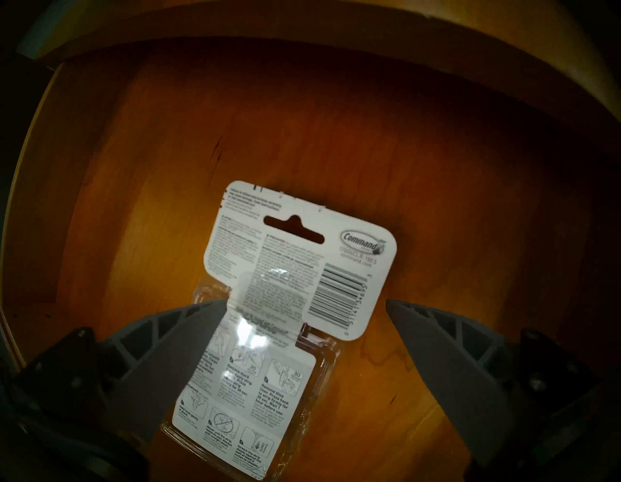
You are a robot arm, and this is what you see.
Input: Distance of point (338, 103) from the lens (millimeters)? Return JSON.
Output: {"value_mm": 150}
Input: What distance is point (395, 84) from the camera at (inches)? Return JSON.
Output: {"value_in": 5.6}
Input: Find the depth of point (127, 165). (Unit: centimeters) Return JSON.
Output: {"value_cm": 19.3}
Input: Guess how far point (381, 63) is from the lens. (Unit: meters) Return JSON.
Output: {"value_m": 0.145}
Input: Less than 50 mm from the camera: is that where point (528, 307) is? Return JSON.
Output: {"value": false}
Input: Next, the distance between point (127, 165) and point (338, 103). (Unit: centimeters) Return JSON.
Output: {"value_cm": 19.0}
